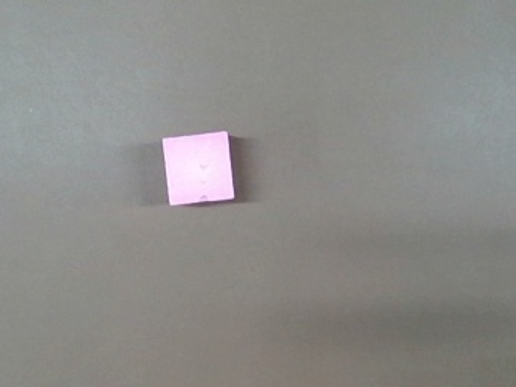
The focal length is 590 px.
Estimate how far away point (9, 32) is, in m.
0.570
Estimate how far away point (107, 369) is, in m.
0.628
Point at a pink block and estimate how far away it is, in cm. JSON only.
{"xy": [196, 159], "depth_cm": 53.7}
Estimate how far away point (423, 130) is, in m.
0.594
